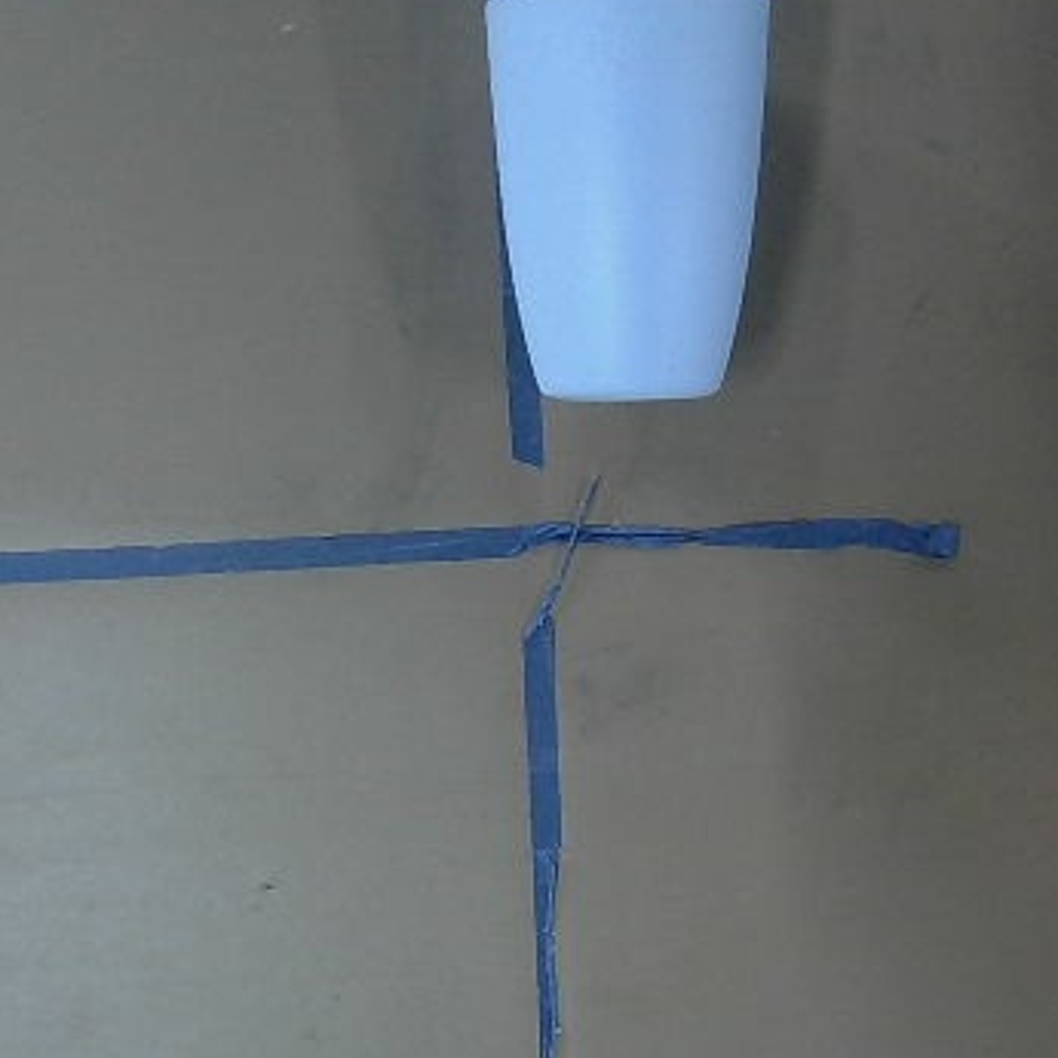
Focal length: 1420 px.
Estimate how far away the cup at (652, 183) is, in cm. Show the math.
True size ≈ 7.0 cm
Endpoints: (503, 191), (754, 179)
Size in the image = √((754 − 503)² + (191 − 179)²) = 251 px
Depth = focal length × true size / size in the image = 1420 × 7.0 / 251 = 39.6 cm
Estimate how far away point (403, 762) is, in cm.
46.4
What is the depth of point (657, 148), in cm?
38.0
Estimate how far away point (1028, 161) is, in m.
0.437
